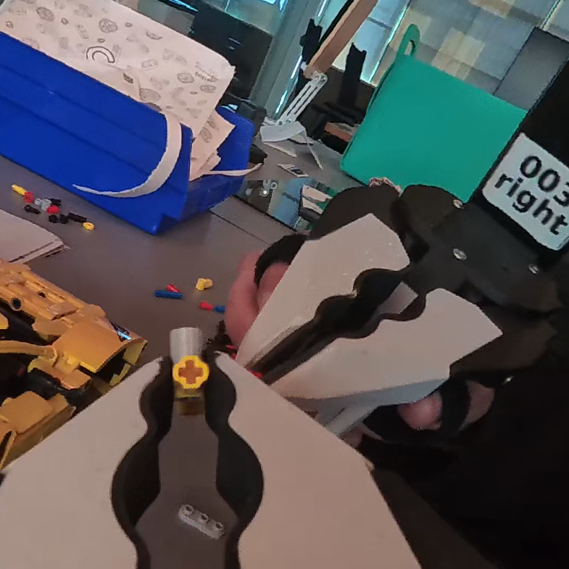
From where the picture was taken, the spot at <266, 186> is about thirty-nine inches away.
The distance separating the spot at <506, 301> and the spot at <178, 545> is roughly six inches.
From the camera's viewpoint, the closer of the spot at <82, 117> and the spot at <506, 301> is the spot at <506, 301>.
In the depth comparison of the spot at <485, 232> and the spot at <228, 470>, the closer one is the spot at <228, 470>.
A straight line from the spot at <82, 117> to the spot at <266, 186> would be eighteen inches long.
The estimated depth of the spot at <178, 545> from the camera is nine inches.
